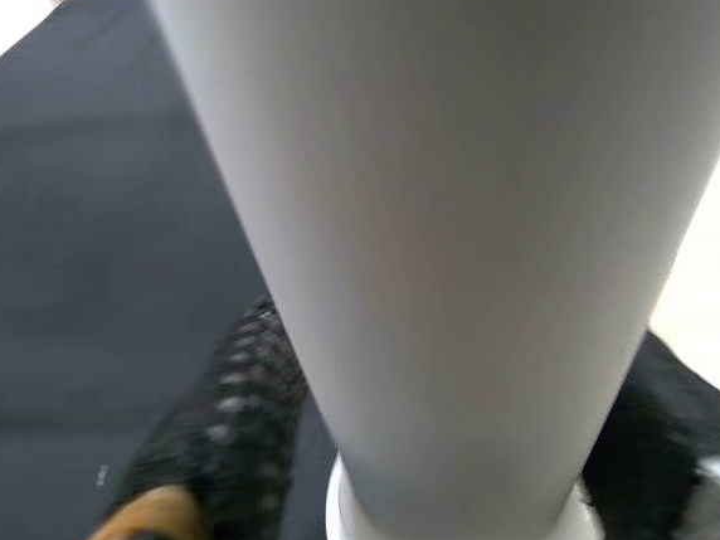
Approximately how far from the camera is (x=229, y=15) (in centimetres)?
3.9

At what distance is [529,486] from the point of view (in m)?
0.06

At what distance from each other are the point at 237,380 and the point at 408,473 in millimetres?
24

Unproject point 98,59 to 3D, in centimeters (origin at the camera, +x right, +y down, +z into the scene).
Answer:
(-20.1, -16.2, 39.6)

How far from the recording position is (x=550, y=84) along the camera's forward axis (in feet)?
0.13

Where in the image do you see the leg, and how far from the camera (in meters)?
(465, 222), 0.046 meters

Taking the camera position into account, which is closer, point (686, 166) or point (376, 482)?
point (686, 166)

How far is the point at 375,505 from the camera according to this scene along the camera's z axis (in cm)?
7.3

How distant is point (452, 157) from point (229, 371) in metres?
0.04

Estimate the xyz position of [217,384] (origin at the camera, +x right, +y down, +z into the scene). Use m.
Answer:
(-0.018, 0.015, 0.066)

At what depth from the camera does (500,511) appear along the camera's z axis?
63mm

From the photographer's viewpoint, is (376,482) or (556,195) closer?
(556,195)

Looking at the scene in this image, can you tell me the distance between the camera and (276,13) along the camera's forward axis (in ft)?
0.12

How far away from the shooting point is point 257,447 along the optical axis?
61 millimetres

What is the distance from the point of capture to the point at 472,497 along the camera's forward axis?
0.06 meters

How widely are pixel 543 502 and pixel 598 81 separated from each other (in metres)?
0.05
